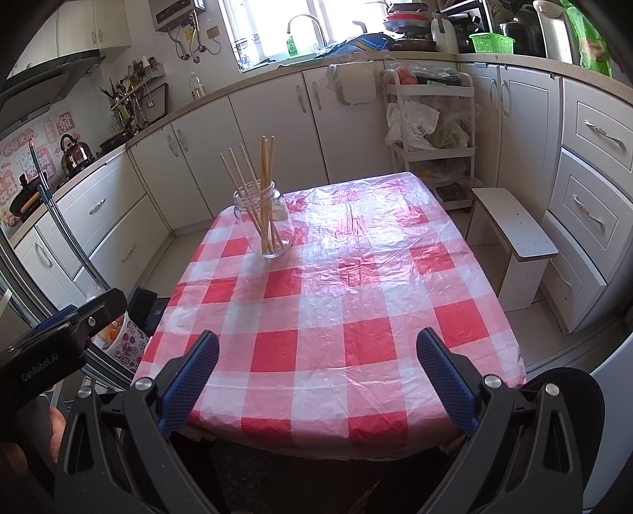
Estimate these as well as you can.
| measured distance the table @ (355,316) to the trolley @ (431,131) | 0.82 meters |
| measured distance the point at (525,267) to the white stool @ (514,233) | 0.11 meters |
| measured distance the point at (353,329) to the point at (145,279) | 1.42 meters |
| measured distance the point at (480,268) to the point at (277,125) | 1.08 meters |
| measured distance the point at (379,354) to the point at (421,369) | 0.05 meters |
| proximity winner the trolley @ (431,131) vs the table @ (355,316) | the table |
